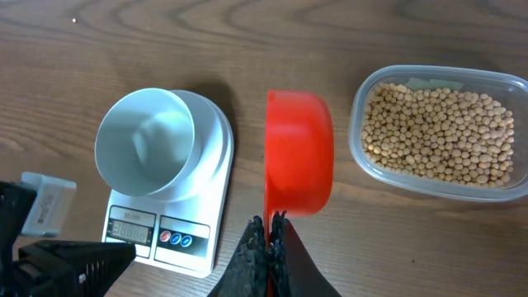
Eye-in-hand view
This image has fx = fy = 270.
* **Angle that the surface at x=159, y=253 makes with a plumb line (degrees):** 83 degrees
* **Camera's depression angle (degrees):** 73 degrees
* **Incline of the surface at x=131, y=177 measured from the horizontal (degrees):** 71 degrees
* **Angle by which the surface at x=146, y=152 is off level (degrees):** 9 degrees
